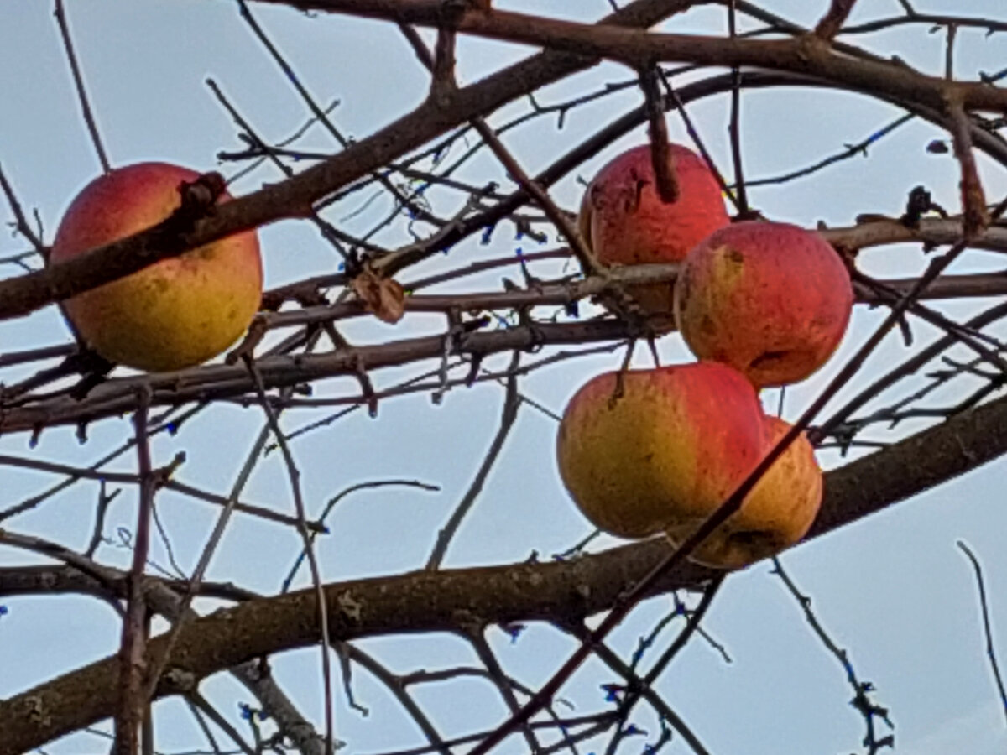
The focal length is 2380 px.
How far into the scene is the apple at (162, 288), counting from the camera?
72.0 centimeters from the camera.

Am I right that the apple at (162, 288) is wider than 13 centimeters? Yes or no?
No

